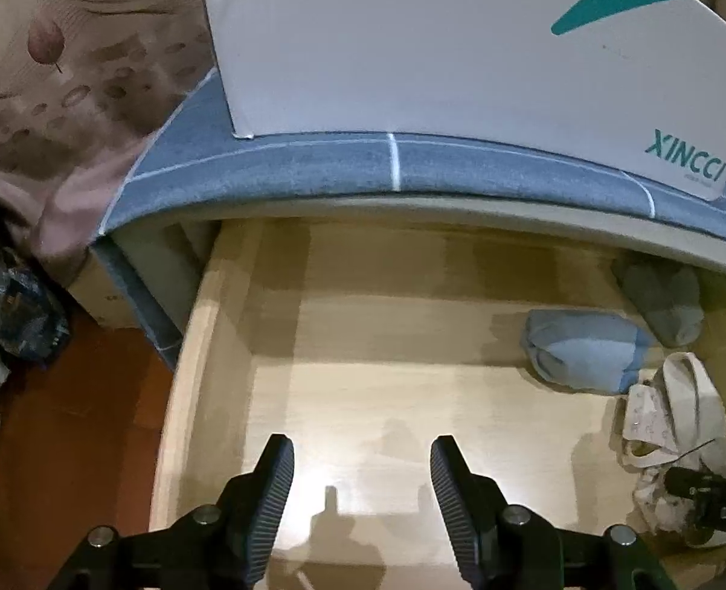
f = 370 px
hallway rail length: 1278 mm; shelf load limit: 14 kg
Input: distance the white box at pixel x=457, y=36 and the surface at x=321, y=93
In centimetres, please.
Output: 6.3 centimetres.
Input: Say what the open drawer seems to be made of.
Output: Light-coloured wood
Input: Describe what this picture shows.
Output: A gripper's two black fingers reach over an open wooden drawer holding a few rolled or bundled fabric items on its right side, below a blue cloth with a white box on it.
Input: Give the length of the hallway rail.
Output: 1278 mm
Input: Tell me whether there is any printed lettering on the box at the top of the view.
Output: Yes, there is green lettering on the box.
